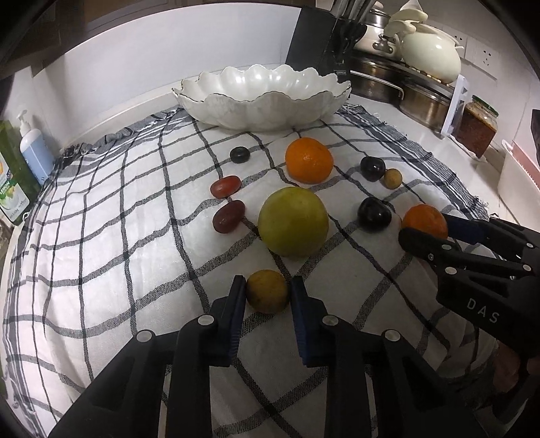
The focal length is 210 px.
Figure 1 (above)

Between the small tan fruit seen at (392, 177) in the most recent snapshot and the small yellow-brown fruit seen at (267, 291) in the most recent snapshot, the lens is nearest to the small yellow-brown fruit.
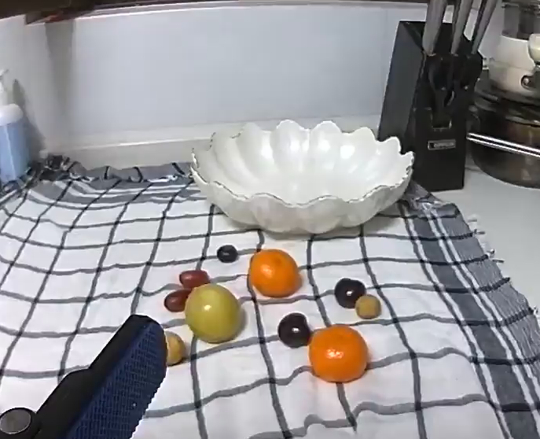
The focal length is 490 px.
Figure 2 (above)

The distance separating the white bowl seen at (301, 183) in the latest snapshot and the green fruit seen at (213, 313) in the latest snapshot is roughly 0.329 meters.
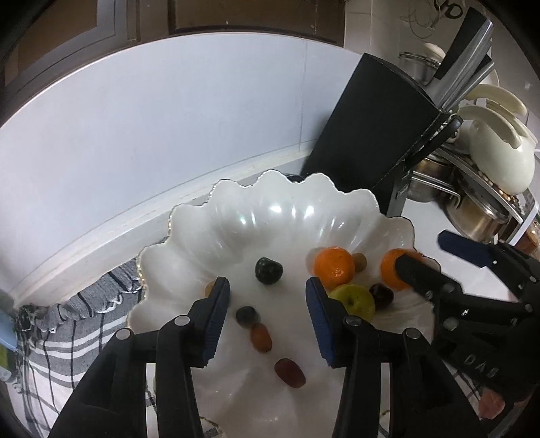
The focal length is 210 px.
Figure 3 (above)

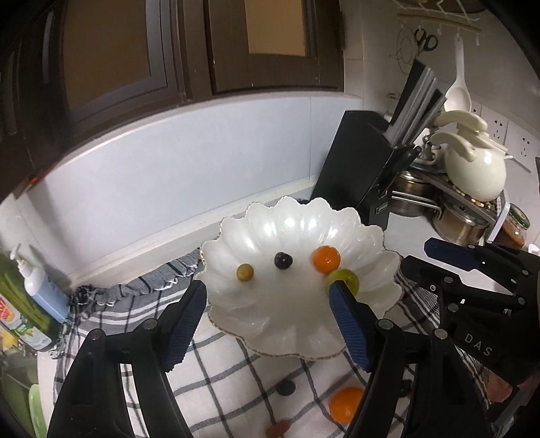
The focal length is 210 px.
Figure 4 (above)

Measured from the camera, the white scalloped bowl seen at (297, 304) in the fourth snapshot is 0.284 meters away.
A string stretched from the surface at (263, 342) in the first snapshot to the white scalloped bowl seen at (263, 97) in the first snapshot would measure 0.217 meters.
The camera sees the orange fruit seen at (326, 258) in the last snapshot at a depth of 0.304 meters.
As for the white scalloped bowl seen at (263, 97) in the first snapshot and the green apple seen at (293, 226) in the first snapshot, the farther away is the white scalloped bowl.
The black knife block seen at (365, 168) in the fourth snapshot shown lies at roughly 0.296 meters from the camera.
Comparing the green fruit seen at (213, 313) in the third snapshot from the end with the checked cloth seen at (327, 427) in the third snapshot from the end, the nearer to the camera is the checked cloth.
